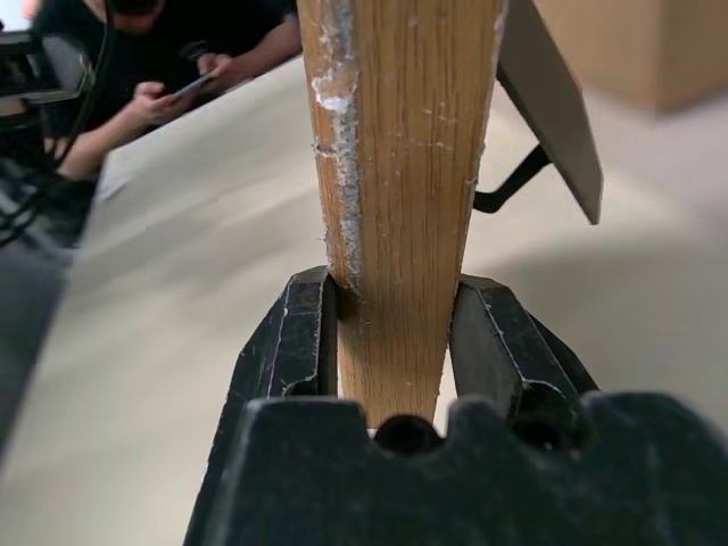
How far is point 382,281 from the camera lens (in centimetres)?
9.1

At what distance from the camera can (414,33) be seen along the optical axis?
0.063 m

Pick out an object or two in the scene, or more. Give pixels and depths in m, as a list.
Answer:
- dark easel stand (546,101): 0.109 m

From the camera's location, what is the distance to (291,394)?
63 mm

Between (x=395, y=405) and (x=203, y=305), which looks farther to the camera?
(x=203, y=305)

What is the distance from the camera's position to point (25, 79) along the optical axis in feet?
0.707

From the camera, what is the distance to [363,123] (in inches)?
2.75

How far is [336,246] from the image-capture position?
0.086 metres

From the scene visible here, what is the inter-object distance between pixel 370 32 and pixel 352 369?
0.078 m

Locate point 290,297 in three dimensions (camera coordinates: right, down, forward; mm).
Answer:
(-13, 5, 85)

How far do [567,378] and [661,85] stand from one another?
23.2 cm

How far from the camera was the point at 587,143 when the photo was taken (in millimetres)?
131

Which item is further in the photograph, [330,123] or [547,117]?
[547,117]

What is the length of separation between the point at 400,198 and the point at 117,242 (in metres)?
0.396

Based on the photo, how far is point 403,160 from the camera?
0.074 metres

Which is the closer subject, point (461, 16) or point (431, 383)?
point (461, 16)

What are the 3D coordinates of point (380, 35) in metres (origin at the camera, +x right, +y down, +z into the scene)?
(0.003, -0.033, 0.063)

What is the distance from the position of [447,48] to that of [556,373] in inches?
1.99
